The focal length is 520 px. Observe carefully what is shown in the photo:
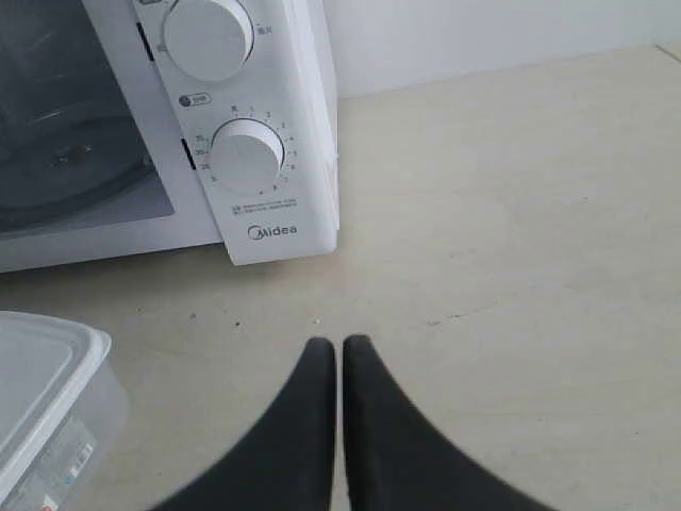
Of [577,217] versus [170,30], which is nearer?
[170,30]

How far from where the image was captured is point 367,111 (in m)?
0.631

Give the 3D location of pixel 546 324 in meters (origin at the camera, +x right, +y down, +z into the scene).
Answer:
(0.131, 0.057, 0.332)

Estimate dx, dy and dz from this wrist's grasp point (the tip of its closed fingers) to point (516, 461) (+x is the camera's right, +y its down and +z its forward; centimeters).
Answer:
(9.0, 8.3, 14.7)

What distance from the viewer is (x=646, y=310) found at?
1.074 ft

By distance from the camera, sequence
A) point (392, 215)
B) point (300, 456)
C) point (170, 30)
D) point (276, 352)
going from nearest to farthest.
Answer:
point (300, 456) → point (170, 30) → point (276, 352) → point (392, 215)

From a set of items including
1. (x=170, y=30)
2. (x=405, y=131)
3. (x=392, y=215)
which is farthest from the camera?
(x=405, y=131)

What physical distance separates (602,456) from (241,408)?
200mm

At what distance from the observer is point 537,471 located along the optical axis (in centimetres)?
26.1

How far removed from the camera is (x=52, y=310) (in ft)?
1.415

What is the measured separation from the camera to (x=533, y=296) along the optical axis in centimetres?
35.2

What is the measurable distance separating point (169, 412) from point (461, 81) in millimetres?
508

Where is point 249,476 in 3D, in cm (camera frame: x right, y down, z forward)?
(-1.1, 3.0, 6.5)

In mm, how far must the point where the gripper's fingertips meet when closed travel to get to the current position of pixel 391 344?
227

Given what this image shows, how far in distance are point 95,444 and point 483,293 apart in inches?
10.28

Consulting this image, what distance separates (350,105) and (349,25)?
0.303 feet

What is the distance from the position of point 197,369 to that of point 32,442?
0.110 meters

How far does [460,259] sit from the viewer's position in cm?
39.5

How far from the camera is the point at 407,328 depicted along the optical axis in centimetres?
34.9

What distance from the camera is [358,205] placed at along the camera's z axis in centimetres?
47.5

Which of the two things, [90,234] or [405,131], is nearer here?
[90,234]

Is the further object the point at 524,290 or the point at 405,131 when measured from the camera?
the point at 405,131

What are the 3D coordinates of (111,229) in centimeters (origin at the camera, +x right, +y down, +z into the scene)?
(-17.2, -0.3, 39.9)

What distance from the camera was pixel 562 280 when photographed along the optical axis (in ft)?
1.179

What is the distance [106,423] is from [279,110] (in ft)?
0.718

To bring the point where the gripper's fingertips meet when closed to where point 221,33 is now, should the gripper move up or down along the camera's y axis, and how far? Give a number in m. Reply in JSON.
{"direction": "up", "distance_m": 0.139}

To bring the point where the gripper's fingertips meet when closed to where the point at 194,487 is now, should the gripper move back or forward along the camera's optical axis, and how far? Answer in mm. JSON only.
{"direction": "back", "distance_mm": 57}
